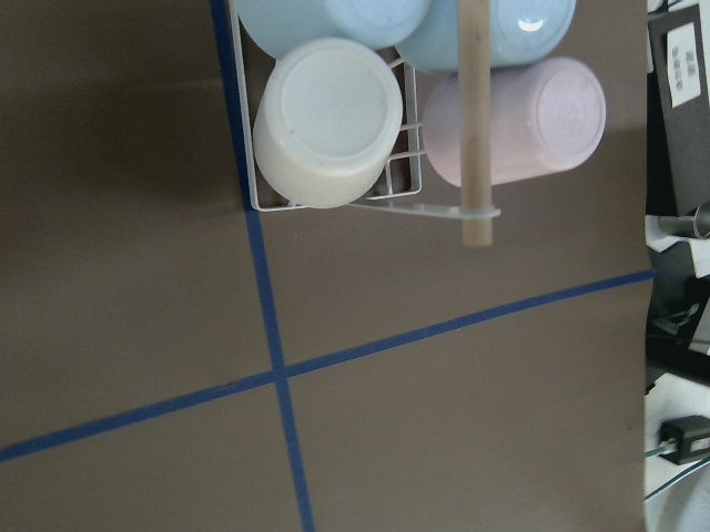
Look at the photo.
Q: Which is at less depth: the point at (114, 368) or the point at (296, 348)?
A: The point at (114, 368).
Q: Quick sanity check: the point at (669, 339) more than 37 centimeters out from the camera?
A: Yes.
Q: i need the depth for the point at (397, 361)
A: 43.4 centimeters.
